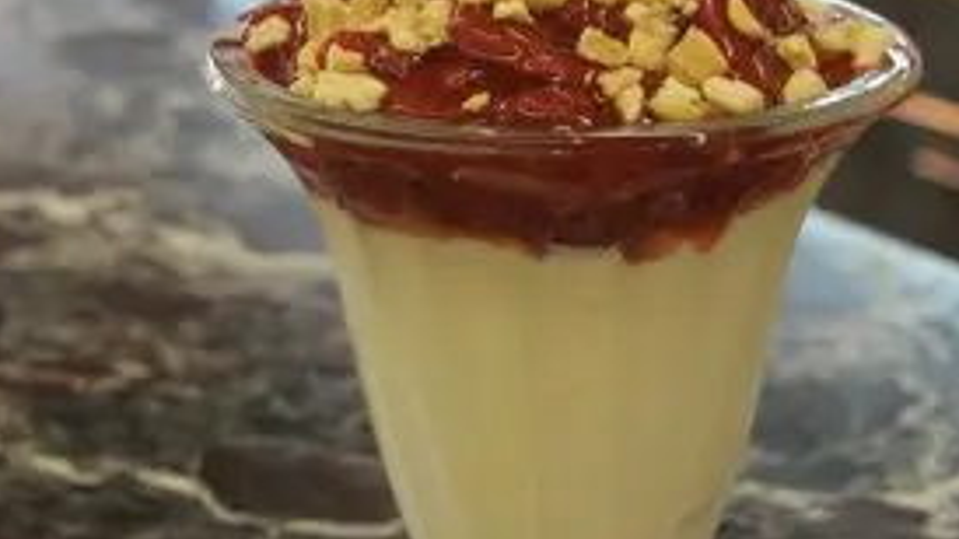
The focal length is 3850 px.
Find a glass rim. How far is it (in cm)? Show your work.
Position in the image: (565, 141)
Endpoints: (243, 113), (915, 85)
Span in pixels = sqrt((915 - 243)^2 + (113 - 85)^2) = 673 px
Real span: about 9.3 cm
Depth = focal length * real span / span in pixels = 3850 * 9.3 / 673 = 53.2 cm
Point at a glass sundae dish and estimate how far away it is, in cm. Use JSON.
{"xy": [558, 355], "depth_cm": 53.9}
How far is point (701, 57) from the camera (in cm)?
52.5
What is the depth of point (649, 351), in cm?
54.2
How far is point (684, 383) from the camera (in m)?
0.548
